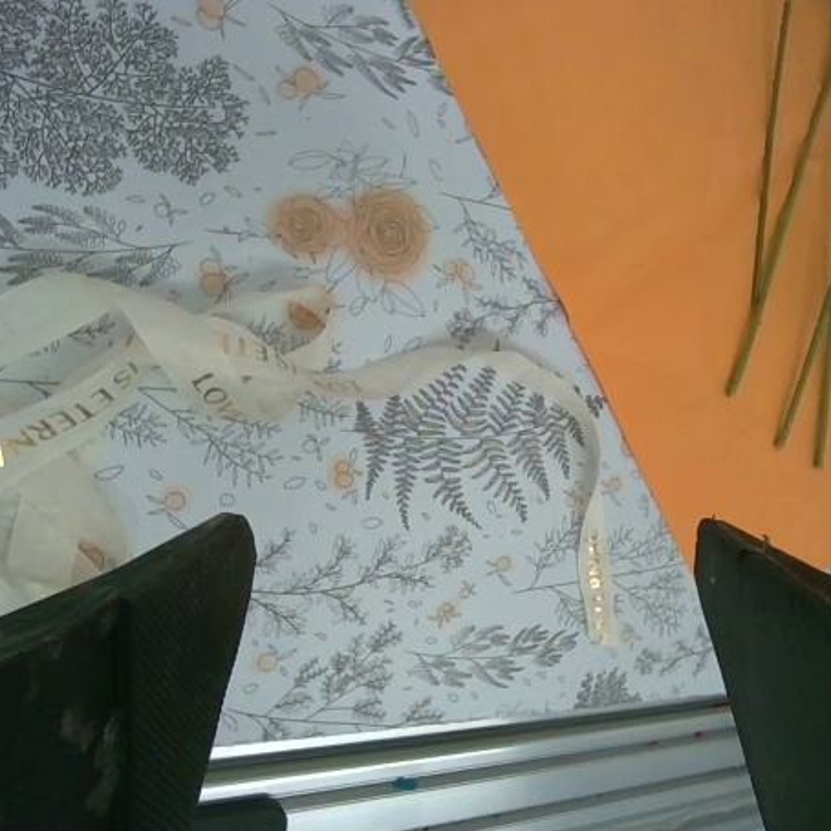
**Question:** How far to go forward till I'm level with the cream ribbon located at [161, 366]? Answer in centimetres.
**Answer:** 12.1 centimetres forward.

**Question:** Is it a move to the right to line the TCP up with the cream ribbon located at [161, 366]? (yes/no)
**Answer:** no

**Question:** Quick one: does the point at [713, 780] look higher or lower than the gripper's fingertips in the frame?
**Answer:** Lower.

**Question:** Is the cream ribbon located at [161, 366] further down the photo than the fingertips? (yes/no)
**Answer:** No.

